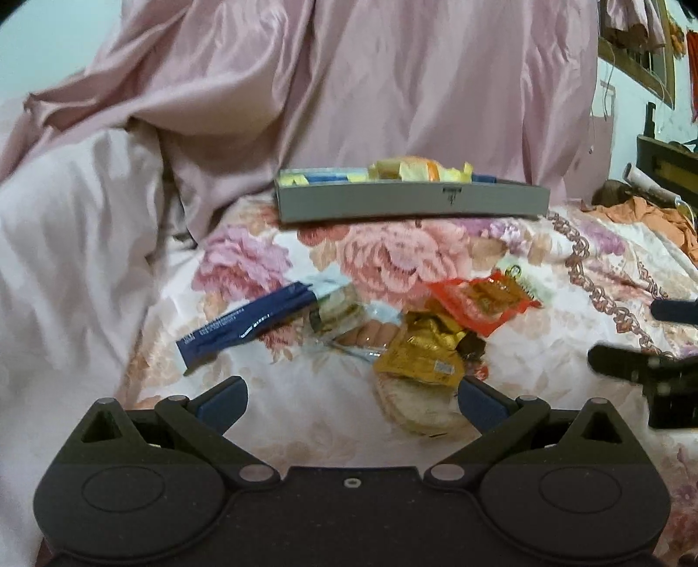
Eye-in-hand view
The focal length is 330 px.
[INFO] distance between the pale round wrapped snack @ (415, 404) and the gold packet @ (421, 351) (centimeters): 4.1
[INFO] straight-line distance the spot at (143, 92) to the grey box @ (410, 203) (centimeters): 43.7
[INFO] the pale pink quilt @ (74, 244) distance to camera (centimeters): 16.4
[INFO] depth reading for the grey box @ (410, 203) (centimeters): 33.0
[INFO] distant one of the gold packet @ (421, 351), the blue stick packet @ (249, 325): blue stick packet
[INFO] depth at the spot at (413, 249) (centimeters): 33.8
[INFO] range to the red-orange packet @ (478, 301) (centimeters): 29.5
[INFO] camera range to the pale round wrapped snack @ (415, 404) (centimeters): 20.6
